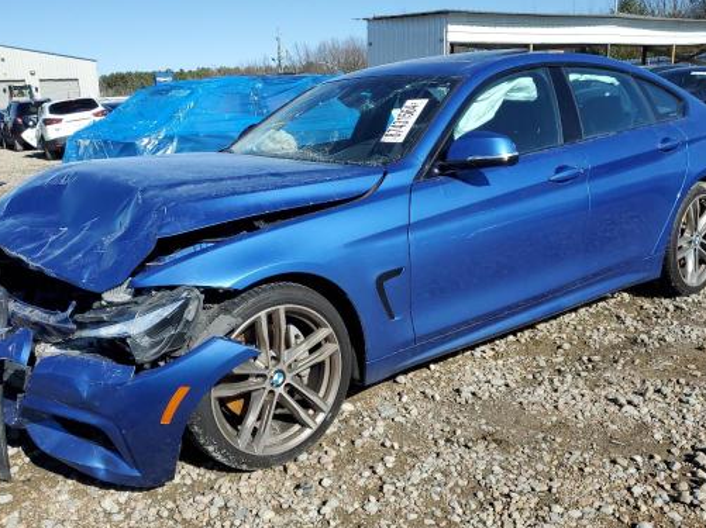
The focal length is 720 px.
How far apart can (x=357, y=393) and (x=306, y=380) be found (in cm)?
63

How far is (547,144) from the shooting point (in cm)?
383

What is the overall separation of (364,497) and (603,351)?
195 cm

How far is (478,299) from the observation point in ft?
11.4

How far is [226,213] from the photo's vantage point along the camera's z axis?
2770mm

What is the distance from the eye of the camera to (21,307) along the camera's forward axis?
9.30ft

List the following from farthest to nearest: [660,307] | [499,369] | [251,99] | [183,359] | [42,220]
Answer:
[251,99], [660,307], [499,369], [42,220], [183,359]

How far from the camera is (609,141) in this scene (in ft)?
13.4

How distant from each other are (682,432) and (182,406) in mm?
2158

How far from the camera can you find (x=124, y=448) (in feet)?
8.24

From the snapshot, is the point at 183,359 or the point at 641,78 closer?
the point at 183,359

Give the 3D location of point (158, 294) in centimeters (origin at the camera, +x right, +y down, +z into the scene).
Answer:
(-71, 11, 258)

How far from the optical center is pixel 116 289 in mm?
2662

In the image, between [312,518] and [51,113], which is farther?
[51,113]

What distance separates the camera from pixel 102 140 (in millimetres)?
10097

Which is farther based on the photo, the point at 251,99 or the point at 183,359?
the point at 251,99

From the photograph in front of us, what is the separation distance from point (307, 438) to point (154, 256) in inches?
39.2

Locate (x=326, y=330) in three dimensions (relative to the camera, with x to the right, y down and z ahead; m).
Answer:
(-0.11, 0.27, 2.97)

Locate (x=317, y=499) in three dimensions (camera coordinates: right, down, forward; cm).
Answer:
(-14, 91, 277)

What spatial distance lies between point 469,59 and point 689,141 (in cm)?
166

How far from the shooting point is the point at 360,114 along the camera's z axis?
3885 mm

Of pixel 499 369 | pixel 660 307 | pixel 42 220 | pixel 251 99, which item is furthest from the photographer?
pixel 251 99

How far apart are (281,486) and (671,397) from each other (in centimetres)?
195
